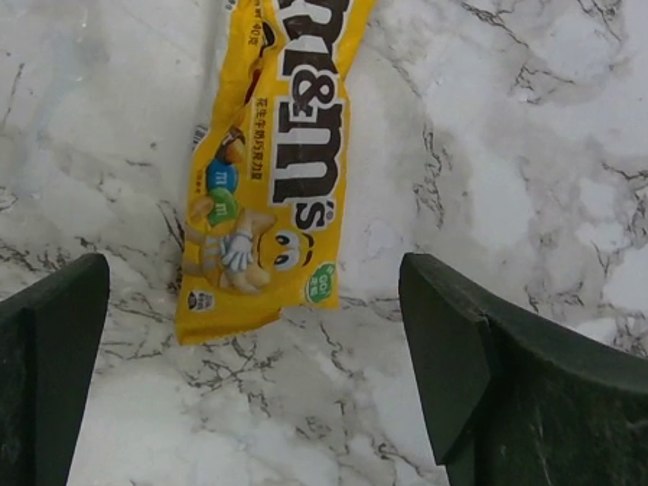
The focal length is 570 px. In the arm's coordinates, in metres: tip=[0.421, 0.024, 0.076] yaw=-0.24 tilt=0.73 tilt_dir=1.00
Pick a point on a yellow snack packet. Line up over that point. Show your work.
Yellow snack packet: at (266, 193)
Going straight down, the gripper lands at: (226, 230)
Offset right in the picture ≈ 0.013 m
Offset up in the picture ≈ 0.011 m
Picture right, in the arm's axes = (cos(yaw), sin(yaw)) = (cos(-0.24), sin(-0.24)) = (0.971, -0.238)
Picture up, in the arm's axes = (-sin(yaw), cos(yaw)) = (0.238, 0.971)
Move = offset right × picture right + offset up × picture up = 0.013 × (0.971, -0.238) + 0.011 × (0.238, 0.971) = (0.015, 0.008) m
New position = tip + move = (0.421, 0.024) + (0.015, 0.008) = (0.436, 0.032) m
Distance to move = √(0.015² + 0.008²) = 0.017 m
Lined up before the move (within 0.02 m)? 0.017 < 0.02, so yes
